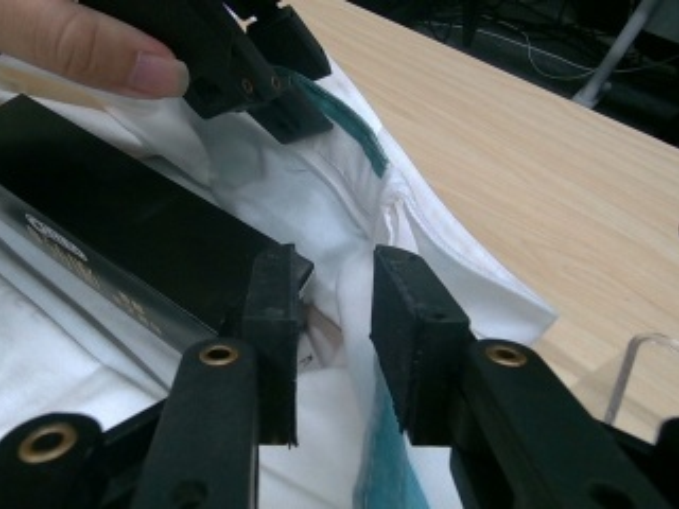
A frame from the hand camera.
As the crow flies, the spot at pixel x=559, y=126 to the long black box at x=111, y=227 is 32.8 centimetres.
Comparing the spot at pixel x=149, y=353 with the spot at pixel x=601, y=174, the object at greater depth is the spot at pixel x=601, y=174.
The long black box at x=111, y=227 is at a depth of 18.4 centimetres.
